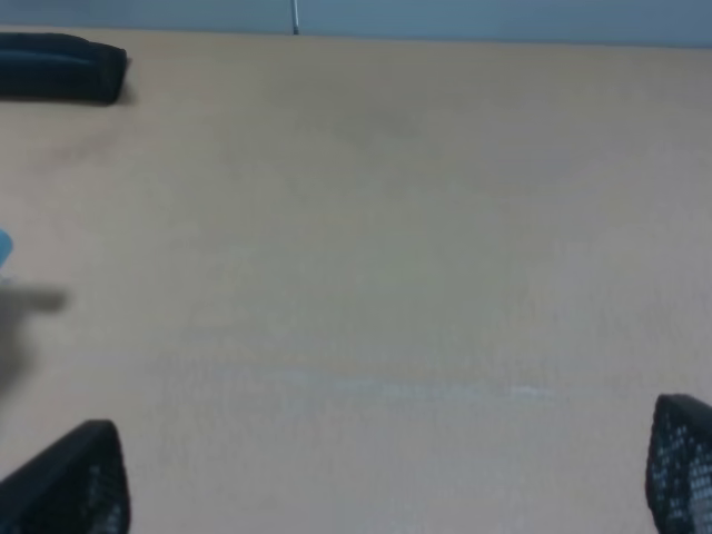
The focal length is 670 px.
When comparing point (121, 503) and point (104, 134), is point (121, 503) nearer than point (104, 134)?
Yes

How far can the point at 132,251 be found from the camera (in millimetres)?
464

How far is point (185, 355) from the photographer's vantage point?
408 mm

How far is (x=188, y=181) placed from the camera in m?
0.511

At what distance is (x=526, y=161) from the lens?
53.0 cm

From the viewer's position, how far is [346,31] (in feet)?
2.151

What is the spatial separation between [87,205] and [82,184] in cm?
2.5

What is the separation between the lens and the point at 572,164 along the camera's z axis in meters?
0.528

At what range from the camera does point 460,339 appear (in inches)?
16.33

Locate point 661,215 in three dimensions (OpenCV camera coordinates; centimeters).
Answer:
(22.2, -4.1, 48.8)

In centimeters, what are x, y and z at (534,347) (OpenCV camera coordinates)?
(11.1, 4.7, 41.1)

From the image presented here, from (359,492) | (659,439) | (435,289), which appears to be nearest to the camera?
(659,439)

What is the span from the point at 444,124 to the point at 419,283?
180 millimetres

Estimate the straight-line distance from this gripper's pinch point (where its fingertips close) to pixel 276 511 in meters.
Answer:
0.247

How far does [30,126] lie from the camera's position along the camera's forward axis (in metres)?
0.557

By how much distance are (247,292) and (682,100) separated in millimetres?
415

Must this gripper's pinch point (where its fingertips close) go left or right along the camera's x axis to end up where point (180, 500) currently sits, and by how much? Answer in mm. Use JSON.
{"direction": "left", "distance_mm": 94}

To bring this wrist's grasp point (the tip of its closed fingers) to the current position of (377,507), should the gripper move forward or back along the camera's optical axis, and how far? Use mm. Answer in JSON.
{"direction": "forward", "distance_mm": 226}

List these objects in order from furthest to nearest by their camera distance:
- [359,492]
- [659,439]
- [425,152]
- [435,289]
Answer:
[425,152], [435,289], [359,492], [659,439]

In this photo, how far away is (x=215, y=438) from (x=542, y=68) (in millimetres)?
450

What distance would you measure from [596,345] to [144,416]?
0.889ft

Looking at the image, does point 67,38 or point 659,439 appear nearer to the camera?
point 659,439

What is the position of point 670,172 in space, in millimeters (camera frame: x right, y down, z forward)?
(244, -76, 521)

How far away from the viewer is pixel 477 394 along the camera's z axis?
0.389 meters

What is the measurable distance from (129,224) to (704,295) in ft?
1.289

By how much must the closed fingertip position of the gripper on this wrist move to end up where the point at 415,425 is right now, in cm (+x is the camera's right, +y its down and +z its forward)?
(3.0, 5.6, 25.7)

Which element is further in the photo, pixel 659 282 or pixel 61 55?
pixel 61 55
